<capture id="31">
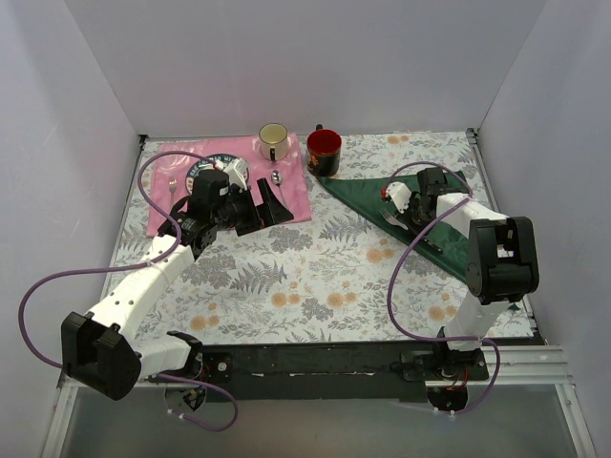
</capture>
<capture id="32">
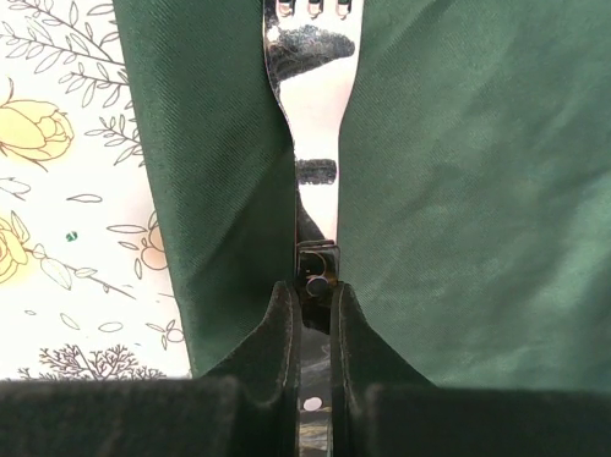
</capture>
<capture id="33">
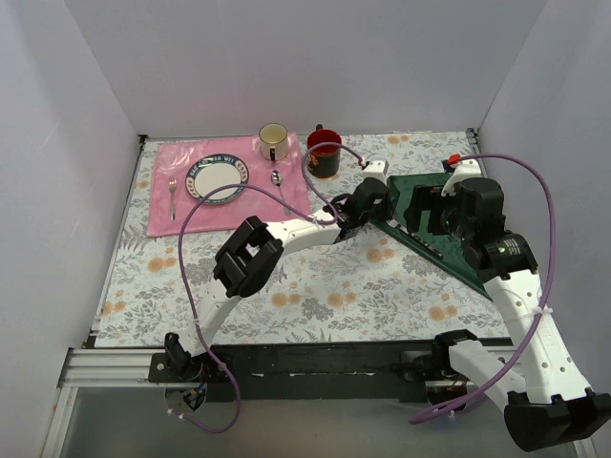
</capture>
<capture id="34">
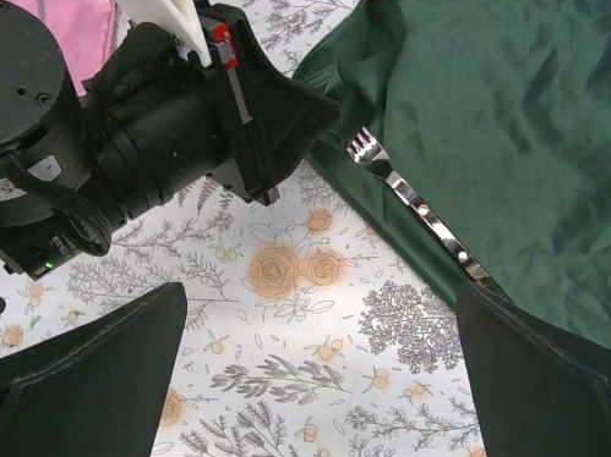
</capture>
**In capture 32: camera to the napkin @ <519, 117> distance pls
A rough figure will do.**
14 cm

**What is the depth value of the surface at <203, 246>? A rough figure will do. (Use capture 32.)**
14 cm

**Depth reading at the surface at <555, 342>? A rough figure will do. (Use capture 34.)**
9 cm

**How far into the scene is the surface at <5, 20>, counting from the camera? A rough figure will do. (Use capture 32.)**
11 cm

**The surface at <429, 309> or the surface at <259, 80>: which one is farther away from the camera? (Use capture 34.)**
the surface at <429, 309>

